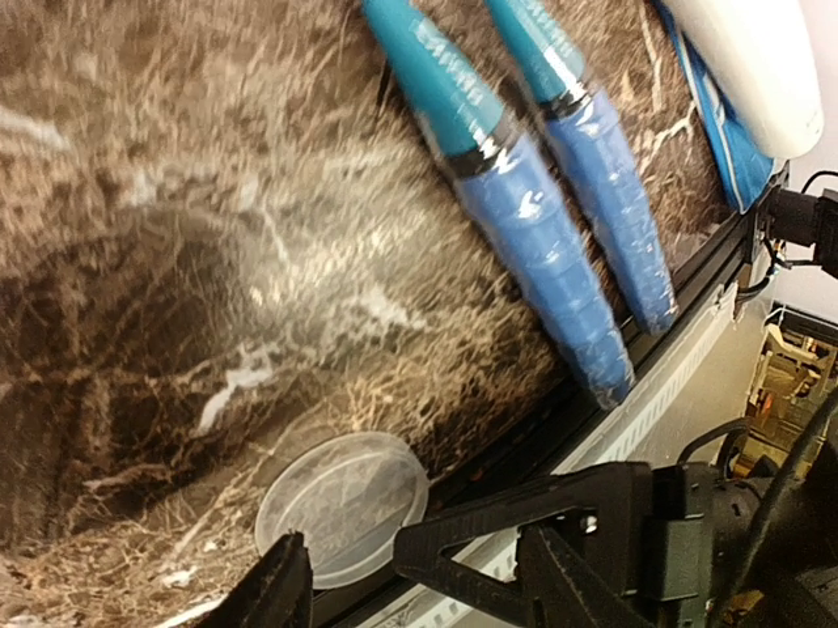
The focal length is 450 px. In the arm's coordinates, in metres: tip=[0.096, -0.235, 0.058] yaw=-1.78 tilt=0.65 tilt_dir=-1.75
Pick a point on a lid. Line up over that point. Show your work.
Lid: at (359, 487)
Going straight down, the gripper lands at: (314, 444)
Offset right in the image: about 0.012 m
Offset up in the image: about -0.025 m
Image right, in the arm's axes = (cos(yaw), sin(yaw)) = (cos(-1.78), sin(-1.78)) = (-0.208, -0.978)
Image up, in the arm's axes = (-sin(yaw), cos(yaw)) = (0.978, -0.208)
Move = offset right * image right + offset up * image up = 0.012 * (-0.208, -0.978) + (-0.025) * (0.978, -0.208) = (-0.027, -0.007) m
Target = tip + move = (0.096, -0.235) + (-0.027, -0.007) = (0.069, -0.242) m
Length of the move = sqrt((-0.027)^2 + (-0.007)^2) = 0.028 m
Already lined up (within 0.02 m)? 0.028 >= 0.02, so no
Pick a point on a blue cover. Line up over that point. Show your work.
Blue cover: at (746, 169)
Going straight down, the gripper lands at: (314, 444)
Offset right in the image: about 0.345 m
Offset up in the image: about 0.079 m
Image right, in the arm's axes = (cos(yaw), sin(yaw)) = (cos(-1.78), sin(-1.78)) = (-0.208, -0.978)
Image up, in the arm's axes = (-sin(yaw), cos(yaw)) = (0.978, -0.208)
Move = offset right * image right + offset up * image up = 0.345 * (-0.208, -0.978) + 0.079 * (0.978, -0.208) = (0.006, -0.354) m
Target = tip + move = (0.096, -0.235) + (0.006, -0.354) = (0.102, -0.589) m
Length of the move = sqrt(0.006^2 + (-0.354)^2) = 0.354 m
Already lined up (within 0.02 m)? 0.354 >= 0.02, so no
